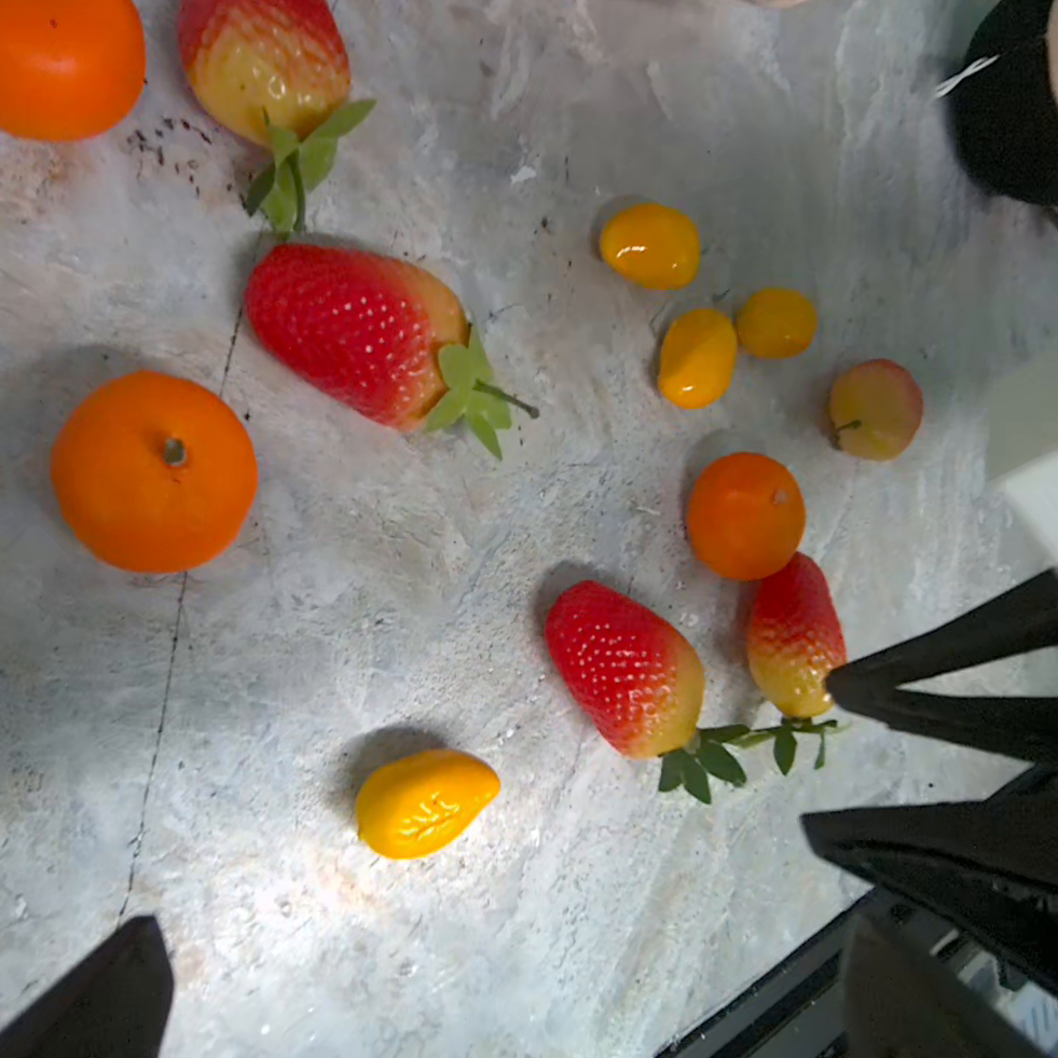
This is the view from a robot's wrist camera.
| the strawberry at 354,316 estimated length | 7.6 cm |
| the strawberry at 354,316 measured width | 3.8 cm |
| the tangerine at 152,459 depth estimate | 15.2 cm |
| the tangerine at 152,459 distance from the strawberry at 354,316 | 5.8 cm |
